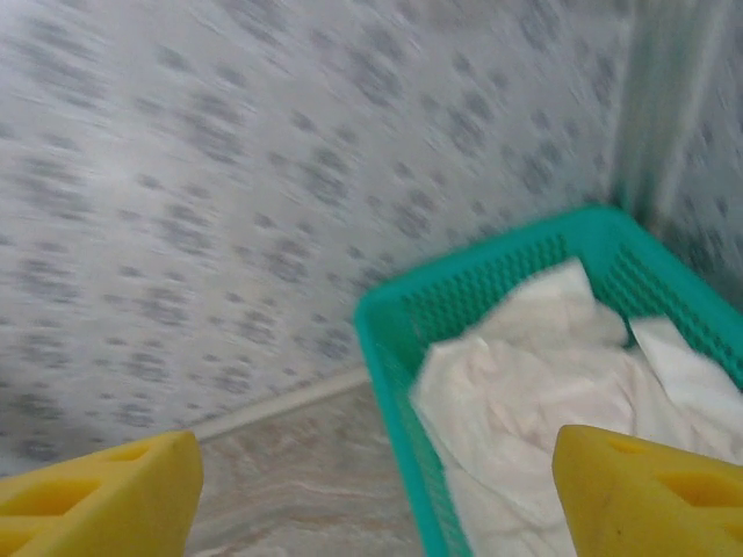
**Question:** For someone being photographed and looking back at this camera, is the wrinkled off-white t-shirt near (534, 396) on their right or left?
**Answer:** left

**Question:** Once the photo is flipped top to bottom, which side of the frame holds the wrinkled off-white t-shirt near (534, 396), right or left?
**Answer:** right

